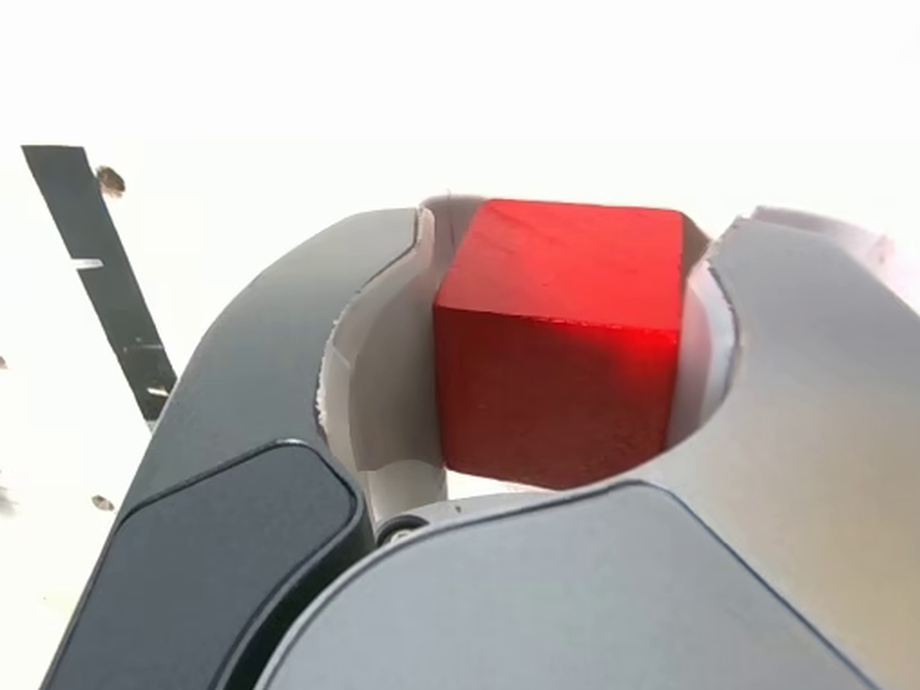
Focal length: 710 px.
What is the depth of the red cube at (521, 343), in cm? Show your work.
True span ≈ 3.8 cm
Edge pixels: (435, 338), (675, 353)
Span in pixels = √((675 − 435)² + (353 − 338)²) = 240 px
Distance = focal length × true span / span in pixels = 710 × 3.8 / 240 = 11.2 cm
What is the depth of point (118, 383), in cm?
22.3
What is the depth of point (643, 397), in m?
0.111
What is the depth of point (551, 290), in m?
0.115
